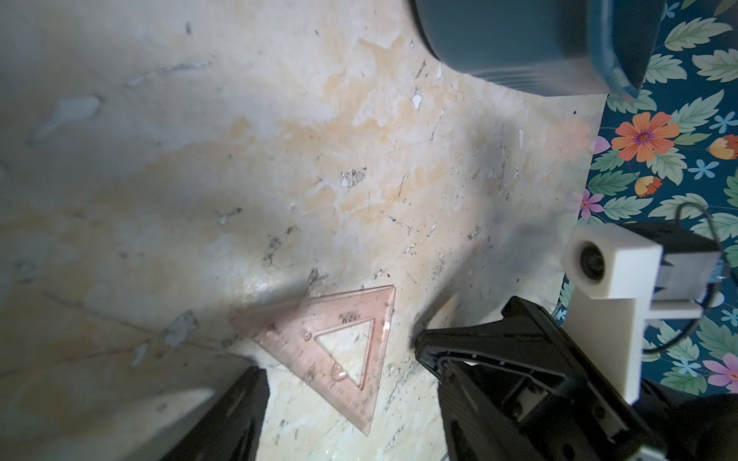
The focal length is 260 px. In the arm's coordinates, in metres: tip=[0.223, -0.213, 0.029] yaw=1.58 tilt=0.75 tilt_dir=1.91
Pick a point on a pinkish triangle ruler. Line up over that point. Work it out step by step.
Pinkish triangle ruler: at (279, 339)
Spot straight below the gripper: (323, 345)
Gap right in the image ≈ -0.019 m
Gap up in the image ≈ 0.012 m
Image right, in the arm's axes = (cos(yaw), sin(yaw)) = (cos(1.58), sin(1.58)) = (-0.009, 1.000)
Image up, in the arm's axes = (-sin(yaw), cos(yaw)) = (-1.000, -0.009)
Move = gap right × image right + gap up × image up = -0.019 × (-0.009, 1.000) + 0.012 × (-1.000, -0.009) = (-0.012, -0.019) m
New position = tip + move = (0.223, -0.213) + (-0.012, -0.019) = (0.211, -0.232) m
Length of the move = √((-0.012)² + (-0.019)²) = 0.022 m
Lined up before moving (within 0.02 m)? 0.022 ≥ 0.02, so no
